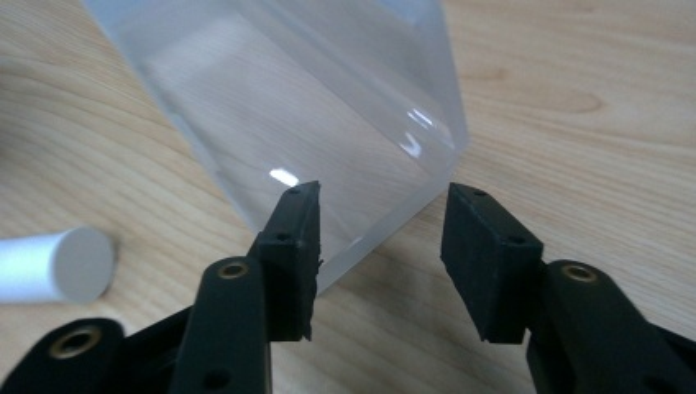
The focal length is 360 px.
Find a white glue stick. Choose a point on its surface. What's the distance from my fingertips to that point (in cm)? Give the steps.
Where the fingertips would meet: pixel (375, 217), depth ≈ 11.2 cm
White glue stick: pixel (56, 266), depth ≈ 11.4 cm
Forward = object depth - fingertip depth = 11.4 - 11.2 = 0.2 cm
Right of the fingertips ≈ -10.2 cm
Down from the fingertips ≈ 1.6 cm
Straight-line distance = √(forward² + right² + down²) = √(0.2² + (-10.2)² + 1.6²) = 10.3 cm
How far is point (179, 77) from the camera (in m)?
0.185
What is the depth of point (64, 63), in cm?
20.2
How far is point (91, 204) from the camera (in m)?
0.153
